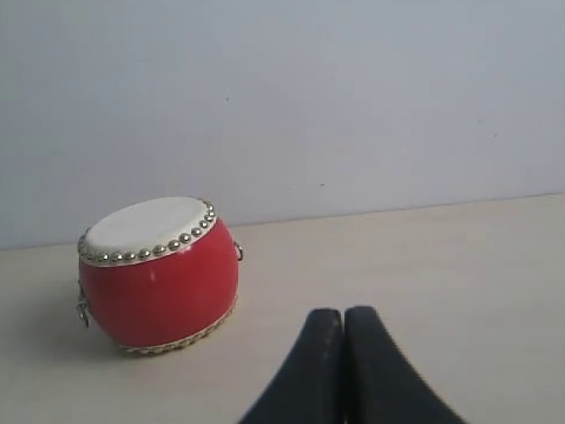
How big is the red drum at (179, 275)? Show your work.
Real size: about 13.2 cm
Opposite edges: (79, 275), (237, 275)
Size in pixels = 237 - 79 = 158 px
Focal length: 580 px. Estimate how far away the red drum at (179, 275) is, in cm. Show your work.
Distance = focal length * real size / size in pixels = 580 * 13.2 / 158 = 48.5 cm
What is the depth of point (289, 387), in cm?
8.6
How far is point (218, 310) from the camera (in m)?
0.520
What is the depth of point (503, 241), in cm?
59.5
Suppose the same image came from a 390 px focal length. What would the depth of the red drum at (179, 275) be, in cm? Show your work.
Distance = focal length * real size / size in pixels = 390 * 13.2 / 158 = 32.6 cm
